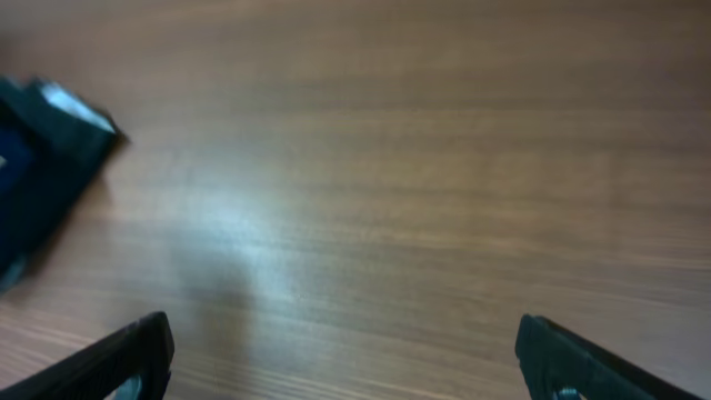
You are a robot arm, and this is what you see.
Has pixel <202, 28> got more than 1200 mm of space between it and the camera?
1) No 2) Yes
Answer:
1)
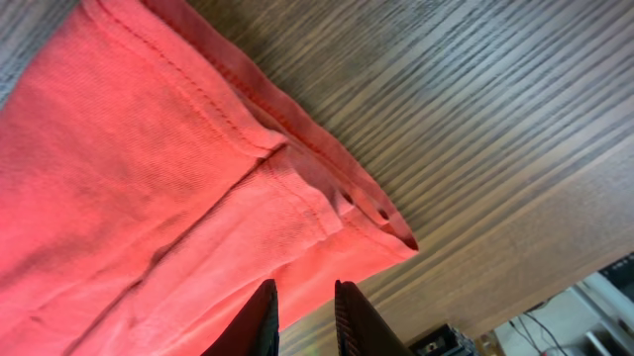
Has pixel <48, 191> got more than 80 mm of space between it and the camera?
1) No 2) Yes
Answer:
2)
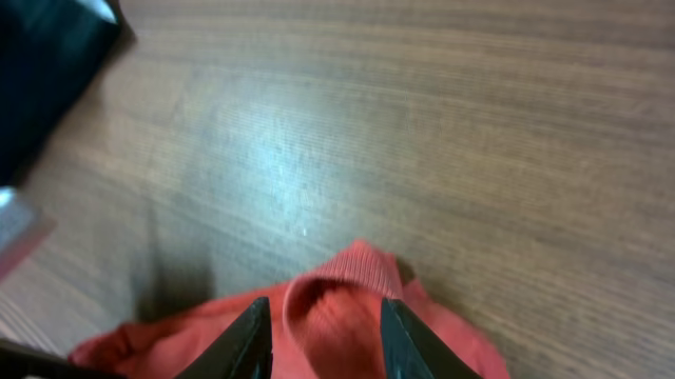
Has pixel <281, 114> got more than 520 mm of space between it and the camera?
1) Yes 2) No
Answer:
2)
